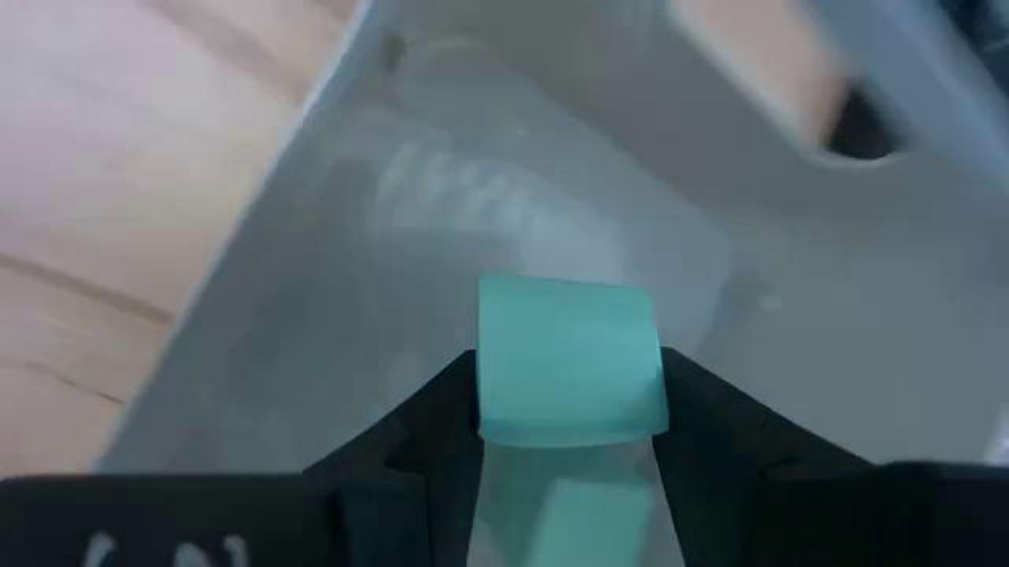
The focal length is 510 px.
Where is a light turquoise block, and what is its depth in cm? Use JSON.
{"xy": [569, 359], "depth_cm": 8.8}
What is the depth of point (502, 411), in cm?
8.3
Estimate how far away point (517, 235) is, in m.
0.15
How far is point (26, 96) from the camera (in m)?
0.11
